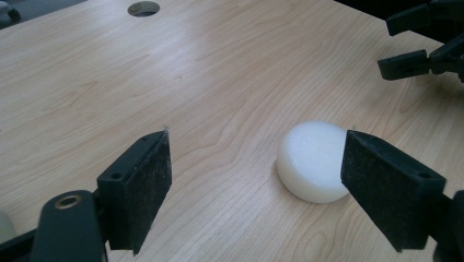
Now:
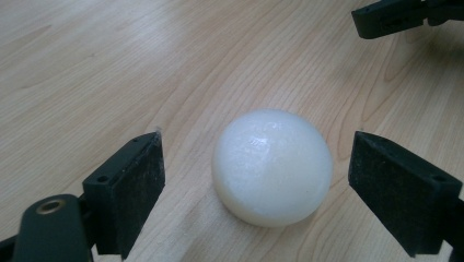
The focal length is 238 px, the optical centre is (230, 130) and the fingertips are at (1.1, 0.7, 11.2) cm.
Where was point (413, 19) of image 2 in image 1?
[421, 69]
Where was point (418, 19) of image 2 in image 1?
[425, 69]
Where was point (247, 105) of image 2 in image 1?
[296, 121]
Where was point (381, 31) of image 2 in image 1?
[398, 75]
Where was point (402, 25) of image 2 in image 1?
[413, 72]
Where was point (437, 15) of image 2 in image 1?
[437, 68]
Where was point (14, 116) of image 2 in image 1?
[129, 114]
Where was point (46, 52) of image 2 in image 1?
[147, 73]
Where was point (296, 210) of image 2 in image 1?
[336, 188]
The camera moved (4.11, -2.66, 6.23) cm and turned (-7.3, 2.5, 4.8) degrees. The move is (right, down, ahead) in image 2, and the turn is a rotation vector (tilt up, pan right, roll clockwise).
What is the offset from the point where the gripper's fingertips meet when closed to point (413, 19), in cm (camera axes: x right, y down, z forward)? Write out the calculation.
In image 1: (421, 69)
Lens distortion: small
Corrected for the turn = (421, 69) rotated by (7.3, -2.5, -4.8) degrees = (406, 22)
Parallax in x = 406 − 413 = -7 px, too small to triangulate
Depth by eye ≈ 15.2 cm
Right of the camera ≈ 11.8 cm
Down from the camera ≈ -7.2 cm
Offset = (right, down, depth) − fingertips = (11.8, -7.2, 15.2) − (1.1, 0.7, 11.2) = (10.7, -7.9, 4.0) cm
Would the fingertips close on that exact spot? no
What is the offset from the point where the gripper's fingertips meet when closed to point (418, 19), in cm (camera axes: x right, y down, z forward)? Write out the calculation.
In image 1: (425, 69)
Lens distortion: small
Corrected for the turn = (425, 69) rotated by (7.3, -2.5, -4.8) degrees = (410, 22)
Parallax in x = 410 − 418 = -8 px, too small to triangulate
Depth by eye ≈ 15.1 cm
Right of the camera ≈ 12.1 cm
Down from the camera ≈ -7.2 cm
Offset = (right, down, depth) − fingertips = (12.1, -7.2, 15.1) − (1.1, 0.7, 11.2) = (11.0, -7.9, 3.9) cm
Would the fingertips close on that exact spot? no
